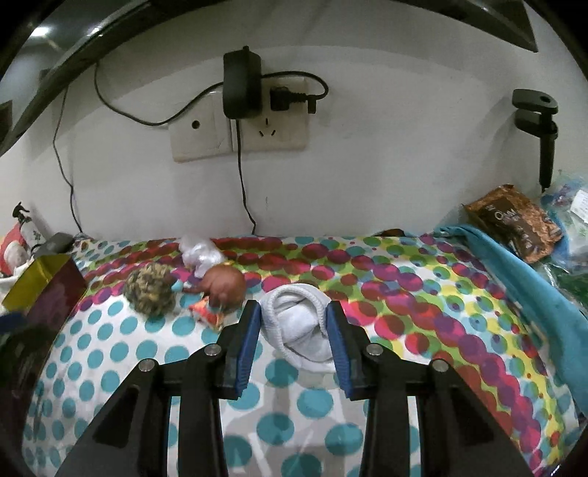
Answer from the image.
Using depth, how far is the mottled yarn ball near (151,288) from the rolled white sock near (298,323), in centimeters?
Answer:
13.5
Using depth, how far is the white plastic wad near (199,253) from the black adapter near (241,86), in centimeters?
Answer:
17.5
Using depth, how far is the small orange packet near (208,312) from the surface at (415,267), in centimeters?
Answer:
22.2
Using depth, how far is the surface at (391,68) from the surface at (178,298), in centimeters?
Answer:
34.6
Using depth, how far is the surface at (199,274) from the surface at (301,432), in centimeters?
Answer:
18.7
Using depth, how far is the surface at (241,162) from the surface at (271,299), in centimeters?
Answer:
18.8
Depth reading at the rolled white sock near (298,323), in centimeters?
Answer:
12.7
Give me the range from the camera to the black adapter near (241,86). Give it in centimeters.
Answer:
15.9
